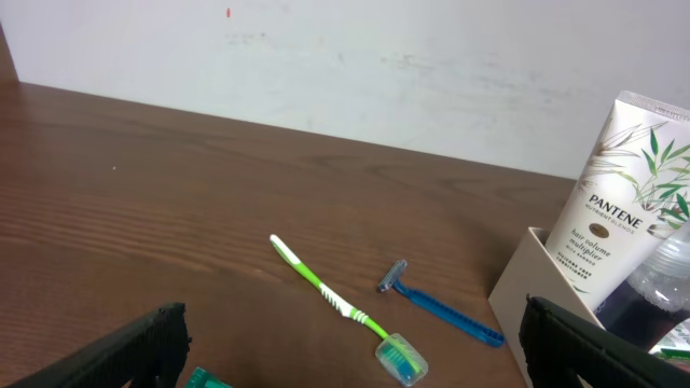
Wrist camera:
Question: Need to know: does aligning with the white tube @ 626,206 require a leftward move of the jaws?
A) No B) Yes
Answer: A

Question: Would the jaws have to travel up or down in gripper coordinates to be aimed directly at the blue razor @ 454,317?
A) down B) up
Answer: A

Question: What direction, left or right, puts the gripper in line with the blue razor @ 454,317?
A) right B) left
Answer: A

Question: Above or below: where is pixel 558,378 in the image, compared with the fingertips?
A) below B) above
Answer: A

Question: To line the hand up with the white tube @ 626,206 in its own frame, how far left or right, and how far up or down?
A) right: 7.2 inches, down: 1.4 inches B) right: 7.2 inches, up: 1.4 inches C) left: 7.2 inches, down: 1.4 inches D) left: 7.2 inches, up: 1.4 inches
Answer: A

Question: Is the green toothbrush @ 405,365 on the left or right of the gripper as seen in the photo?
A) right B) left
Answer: A

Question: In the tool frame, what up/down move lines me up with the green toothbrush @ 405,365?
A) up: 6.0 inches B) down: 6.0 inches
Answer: B

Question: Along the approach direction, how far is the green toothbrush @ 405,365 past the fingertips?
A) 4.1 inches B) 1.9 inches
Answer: A

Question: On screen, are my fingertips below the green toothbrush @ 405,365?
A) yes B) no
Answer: B

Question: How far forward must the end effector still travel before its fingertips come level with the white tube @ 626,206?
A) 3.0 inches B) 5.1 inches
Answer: B

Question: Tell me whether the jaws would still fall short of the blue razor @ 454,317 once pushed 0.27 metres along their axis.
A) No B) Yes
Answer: A

